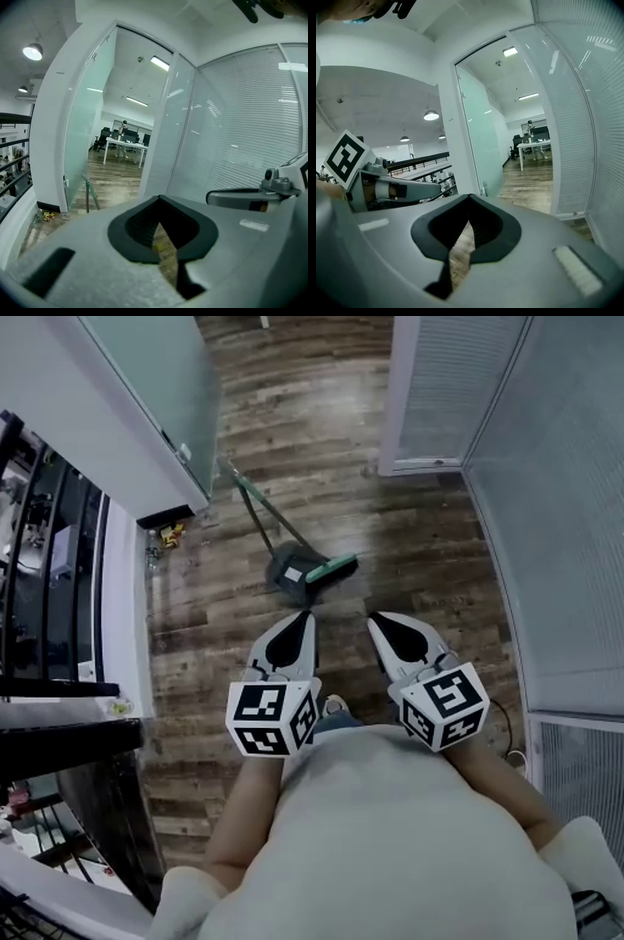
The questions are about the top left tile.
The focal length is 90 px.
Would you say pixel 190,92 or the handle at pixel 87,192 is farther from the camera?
pixel 190,92

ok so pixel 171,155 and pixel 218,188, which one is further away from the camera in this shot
pixel 171,155

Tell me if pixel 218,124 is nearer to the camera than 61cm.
no

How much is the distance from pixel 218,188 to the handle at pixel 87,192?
106.4cm

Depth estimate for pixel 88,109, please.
107.0cm

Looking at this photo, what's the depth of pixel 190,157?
109.7cm

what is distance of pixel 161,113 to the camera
101.2cm

